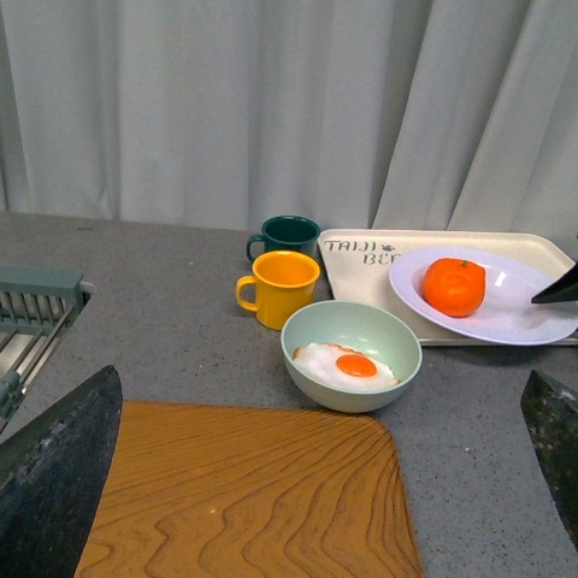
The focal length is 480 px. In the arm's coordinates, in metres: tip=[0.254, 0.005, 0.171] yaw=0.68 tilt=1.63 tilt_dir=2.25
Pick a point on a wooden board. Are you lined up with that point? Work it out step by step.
Wooden board: at (239, 493)
Going straight down, the gripper lands: below the image
Offset right in the image ≈ -0.030 m
Offset up in the image ≈ 0.180 m
Image right, in the arm's axes = (cos(yaw), sin(yaw)) = (cos(0.68), sin(0.68)) = (0.778, 0.629)
Image up, in the arm's axes = (-sin(yaw), cos(yaw)) = (-0.629, 0.778)
Move = offset right * image right + offset up * image up = -0.030 * (0.778, 0.629) + 0.180 * (-0.629, 0.778) = (-0.137, 0.121) m
New position = tip + move = (0.254, 0.005) + (-0.137, 0.121) = (0.117, 0.126) m
Distance to move = sqrt((-0.137)^2 + 0.121^2) = 0.183 m
Lined up (within 0.02 m)? 0.183 >= 0.02, so no
